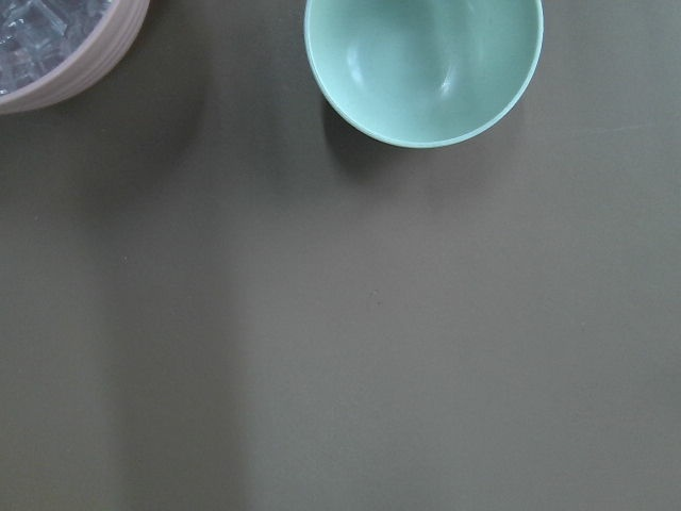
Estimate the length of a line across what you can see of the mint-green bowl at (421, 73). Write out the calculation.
Actual size: about 12.5 cm
Opposite edges: (314, 73), (532, 73)
Size in the image = 532 - 314 = 218 px
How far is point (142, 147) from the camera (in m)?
0.336
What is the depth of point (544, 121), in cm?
34.1
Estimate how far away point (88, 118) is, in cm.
33.4
